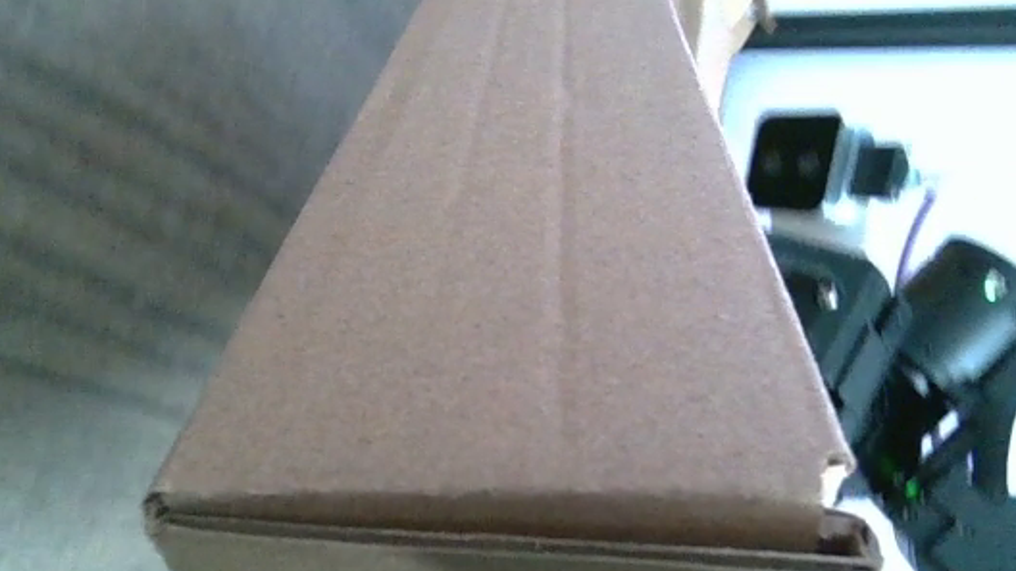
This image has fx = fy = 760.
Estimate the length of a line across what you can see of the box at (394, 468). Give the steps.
Physical span ≈ 5.5 cm
Edges: (165, 560), (791, 310)
Apparent span = √((791 - 165)² + (560 - 310)²) = 674 px
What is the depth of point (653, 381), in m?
0.060
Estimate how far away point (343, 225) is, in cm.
8.0
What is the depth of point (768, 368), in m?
0.061
